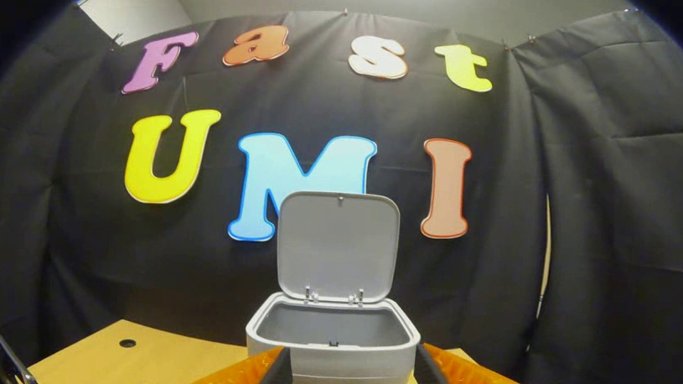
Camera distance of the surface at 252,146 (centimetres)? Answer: 68.0
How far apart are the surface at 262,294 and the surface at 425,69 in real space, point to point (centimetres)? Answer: 94.5
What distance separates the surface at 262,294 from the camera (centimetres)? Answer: 63.3
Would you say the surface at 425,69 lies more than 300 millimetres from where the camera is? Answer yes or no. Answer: Yes.
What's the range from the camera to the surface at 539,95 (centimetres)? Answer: 72.0
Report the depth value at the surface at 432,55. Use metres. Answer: 0.823
